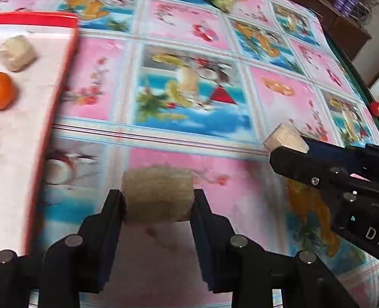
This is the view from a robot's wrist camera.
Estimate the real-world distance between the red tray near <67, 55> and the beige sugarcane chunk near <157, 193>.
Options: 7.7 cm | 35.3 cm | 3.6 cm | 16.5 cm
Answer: 16.5 cm
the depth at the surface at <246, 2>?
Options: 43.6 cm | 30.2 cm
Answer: 43.6 cm
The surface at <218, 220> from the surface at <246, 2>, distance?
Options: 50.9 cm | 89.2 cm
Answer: 50.9 cm
